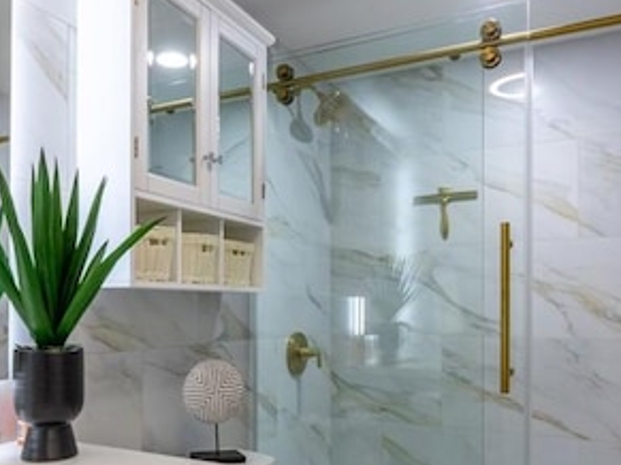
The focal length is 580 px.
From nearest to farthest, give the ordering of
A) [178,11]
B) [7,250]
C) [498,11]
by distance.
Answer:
1. [7,250]
2. [178,11]
3. [498,11]

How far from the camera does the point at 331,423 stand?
2271mm

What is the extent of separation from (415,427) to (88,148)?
151cm

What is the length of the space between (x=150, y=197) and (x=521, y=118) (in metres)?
1.56

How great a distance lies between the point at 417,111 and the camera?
223 centimetres

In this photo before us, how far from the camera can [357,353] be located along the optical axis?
226cm

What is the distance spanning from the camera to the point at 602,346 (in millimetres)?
2347

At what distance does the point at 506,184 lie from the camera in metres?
2.45

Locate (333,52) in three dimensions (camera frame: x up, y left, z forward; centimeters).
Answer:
(66, -8, 232)

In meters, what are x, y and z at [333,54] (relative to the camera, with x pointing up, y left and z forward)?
(0.65, -0.08, 2.32)

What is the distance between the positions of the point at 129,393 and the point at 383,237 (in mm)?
1162

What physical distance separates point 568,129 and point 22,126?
2100 mm

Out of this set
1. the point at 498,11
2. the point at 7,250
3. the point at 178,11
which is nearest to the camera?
the point at 7,250

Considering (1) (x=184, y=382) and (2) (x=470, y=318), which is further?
(2) (x=470, y=318)

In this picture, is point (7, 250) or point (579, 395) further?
point (579, 395)

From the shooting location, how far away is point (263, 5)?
7.41 feet

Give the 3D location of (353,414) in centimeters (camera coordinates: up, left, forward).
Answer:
(-74, -17, 225)

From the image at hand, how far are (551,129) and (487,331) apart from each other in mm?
977

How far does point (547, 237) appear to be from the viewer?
2.50 meters

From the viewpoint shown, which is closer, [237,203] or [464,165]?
[237,203]

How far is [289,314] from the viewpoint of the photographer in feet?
7.38

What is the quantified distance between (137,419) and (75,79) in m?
0.88

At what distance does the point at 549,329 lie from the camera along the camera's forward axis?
2435 mm
